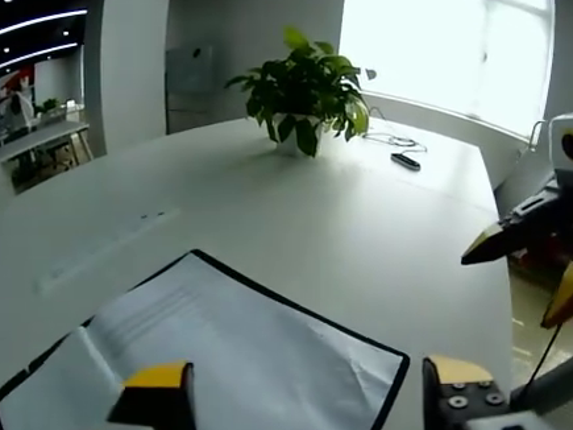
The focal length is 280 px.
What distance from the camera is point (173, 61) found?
2856 millimetres

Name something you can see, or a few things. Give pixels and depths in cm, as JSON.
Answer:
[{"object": "page", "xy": [266, 368], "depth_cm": 22.2}]

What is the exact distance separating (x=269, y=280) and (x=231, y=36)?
9.849 feet

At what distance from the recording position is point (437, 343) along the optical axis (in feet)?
0.823

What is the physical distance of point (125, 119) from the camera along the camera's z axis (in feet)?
7.471

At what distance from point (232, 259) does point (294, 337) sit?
0.159m

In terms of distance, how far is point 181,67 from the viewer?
284.0 centimetres

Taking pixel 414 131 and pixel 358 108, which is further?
pixel 414 131

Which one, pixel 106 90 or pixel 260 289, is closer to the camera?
pixel 260 289

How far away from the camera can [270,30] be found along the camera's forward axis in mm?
2293

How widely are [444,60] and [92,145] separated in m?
3.331

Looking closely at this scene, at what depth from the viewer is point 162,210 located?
1.617 ft

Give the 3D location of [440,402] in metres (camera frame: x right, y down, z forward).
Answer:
(0.047, 0.057, 0.061)

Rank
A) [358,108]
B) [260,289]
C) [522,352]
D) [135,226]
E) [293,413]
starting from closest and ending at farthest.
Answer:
1. [293,413]
2. [260,289]
3. [135,226]
4. [358,108]
5. [522,352]

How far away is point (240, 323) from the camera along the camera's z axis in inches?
10.62

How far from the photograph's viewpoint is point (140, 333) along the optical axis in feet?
0.786

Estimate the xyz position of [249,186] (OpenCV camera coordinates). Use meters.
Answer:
(-0.079, -0.061, 0.591)

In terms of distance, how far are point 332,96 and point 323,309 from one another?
0.516 m
